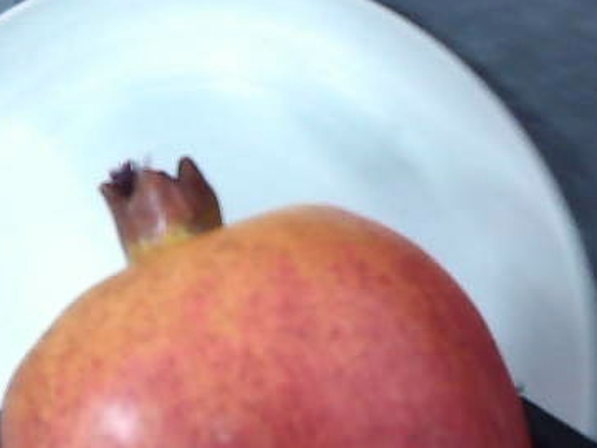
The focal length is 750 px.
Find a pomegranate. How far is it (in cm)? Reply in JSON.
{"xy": [267, 438], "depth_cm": 8.2}
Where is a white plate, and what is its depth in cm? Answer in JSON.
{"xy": [303, 93], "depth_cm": 20.6}
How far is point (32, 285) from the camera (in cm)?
21.9
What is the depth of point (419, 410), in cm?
8.6
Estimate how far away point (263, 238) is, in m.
0.098
